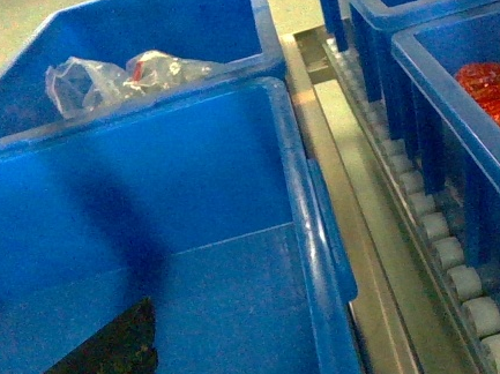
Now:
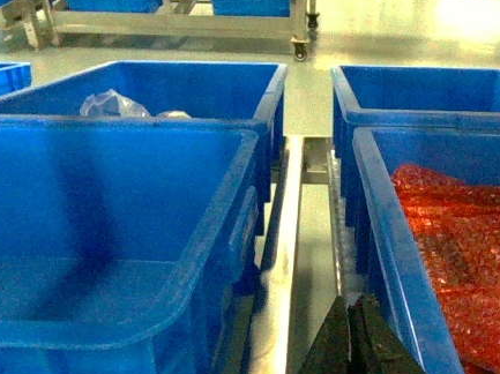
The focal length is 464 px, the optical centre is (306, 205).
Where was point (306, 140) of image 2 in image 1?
[297, 37]
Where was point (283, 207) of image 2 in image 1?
[311, 131]
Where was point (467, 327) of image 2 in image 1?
out of view
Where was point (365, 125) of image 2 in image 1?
[402, 28]
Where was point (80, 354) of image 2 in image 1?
out of view
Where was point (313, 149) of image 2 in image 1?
[307, 45]
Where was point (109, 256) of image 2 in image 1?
[158, 255]
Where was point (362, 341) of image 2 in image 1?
on the gripper
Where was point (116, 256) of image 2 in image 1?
[165, 253]
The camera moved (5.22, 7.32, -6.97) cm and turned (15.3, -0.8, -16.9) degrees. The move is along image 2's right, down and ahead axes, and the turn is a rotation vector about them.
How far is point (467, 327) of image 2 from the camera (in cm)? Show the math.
Same point in image 1: out of view, so can't triangulate
Depth by eye ≈ 32.0 cm
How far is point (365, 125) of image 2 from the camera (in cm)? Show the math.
Same point in image 1: (402, 28)
Lens distortion: small
Without the rotation = (402, 28) rotated by (-15.3, 0.8, 16.9) degrees = (431, 192)
Disparity in y = 192 − 125 = 67 px
Pixels from centre = 192 − 205 = -13 px
Depth = (focal length × move down − pixels from centre × move ahead) ÷ disparity = (464 × 7.32 − (-13) × (-6.97)) ÷ 67 = (3396.48 − 90.61) ÷ 67 = 3305.87 ÷ 67 = 49.3 cm
